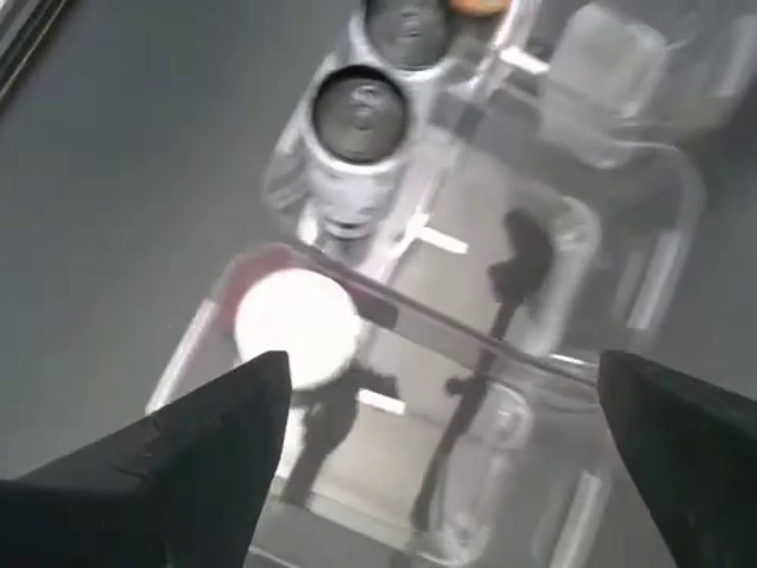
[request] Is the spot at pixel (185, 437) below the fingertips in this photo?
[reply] yes
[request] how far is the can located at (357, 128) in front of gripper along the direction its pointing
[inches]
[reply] 6.7 inches
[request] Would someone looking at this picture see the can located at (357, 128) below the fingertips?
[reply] no
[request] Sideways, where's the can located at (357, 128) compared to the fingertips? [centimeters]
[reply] 3.3 centimeters to the left
